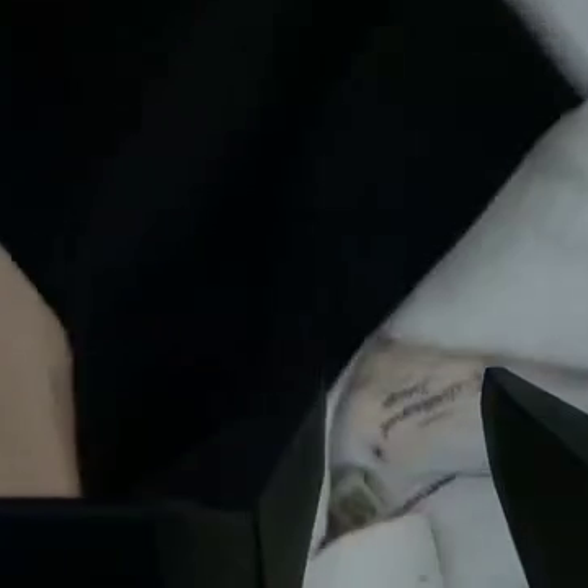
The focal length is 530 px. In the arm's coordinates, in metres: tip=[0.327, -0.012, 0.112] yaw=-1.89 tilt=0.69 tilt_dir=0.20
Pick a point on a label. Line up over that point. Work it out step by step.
Label: at (400, 409)
Spot straight below the gripper: (490, 402)
Offset right in the picture ≈ -0.037 m
Offset up in the picture ≈ -0.002 m
Picture right, in the arm's axes = (cos(yaw), sin(yaw)) = (cos(-1.89), sin(-1.89)) = (-0.314, -0.949)
Picture up, in the arm's axes = (-sin(yaw), cos(yaw)) = (0.949, -0.314)
Move = offset right · picture right + offset up · picture up = -0.037 · (-0.314, -0.949) + (-0.002) · (0.949, -0.314) = (0.010, 0.036) m
Target = tip + move = (0.327, -0.012) + (0.010, 0.036) = (0.337, 0.024) m
Distance to move = √(0.010² + 0.036²) = 0.037 m
Lined up before the move (within 0.02 m)? 0.037 ≥ 0.02, so no
